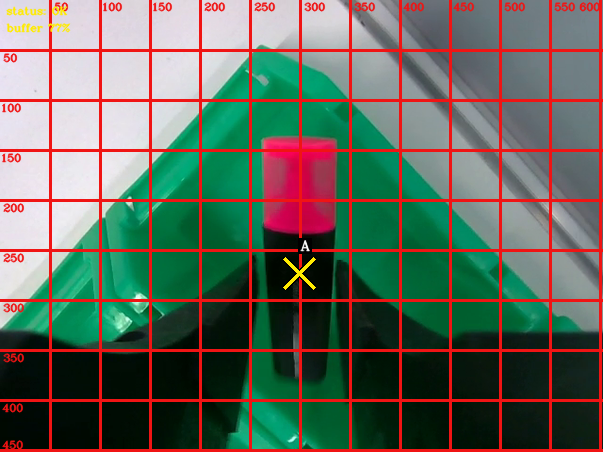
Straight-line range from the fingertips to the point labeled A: 0.011 m.
